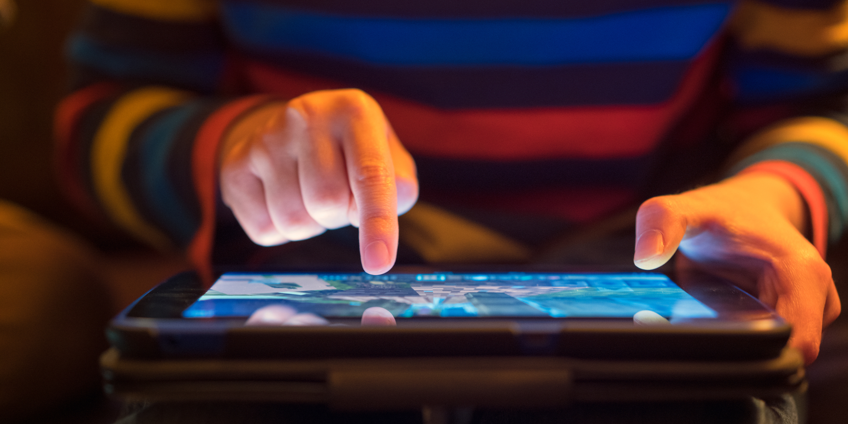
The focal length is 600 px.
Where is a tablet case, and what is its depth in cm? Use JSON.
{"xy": [447, 378], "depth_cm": 19.5}
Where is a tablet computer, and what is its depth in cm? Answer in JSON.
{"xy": [454, 318], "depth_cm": 21.0}
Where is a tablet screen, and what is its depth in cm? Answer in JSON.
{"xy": [450, 293], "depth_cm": 25.0}
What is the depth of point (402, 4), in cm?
36.6
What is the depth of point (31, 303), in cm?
31.9
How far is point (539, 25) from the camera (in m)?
0.362
